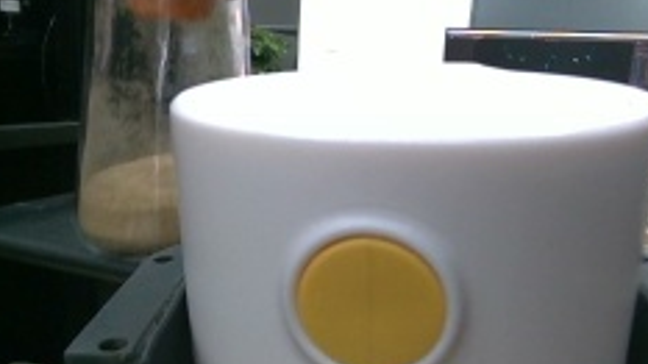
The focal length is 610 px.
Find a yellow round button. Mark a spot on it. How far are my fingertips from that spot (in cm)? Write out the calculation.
Where the fingertips would meet: pixel (390, 279), depth ≈ 11.2 cm
Yellow round button: pixel (374, 304), depth ≈ 5.9 cm
Ahead = object depth - fingertip depth = 5.9 - 11.2 = -5.3 cm
Right of the fingertips ≈ -0.6 cm
Down from the fingertips ≈ -0.1 cm
Straight-line distance = sqrt(ahead^2 + right^2 + down^2) = sqrt((-5.3)^2 + (-0.6)^2 + (-0.1)^2) = 5.3 cm
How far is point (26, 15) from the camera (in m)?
1.417
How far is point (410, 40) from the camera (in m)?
3.631
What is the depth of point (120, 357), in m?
0.070
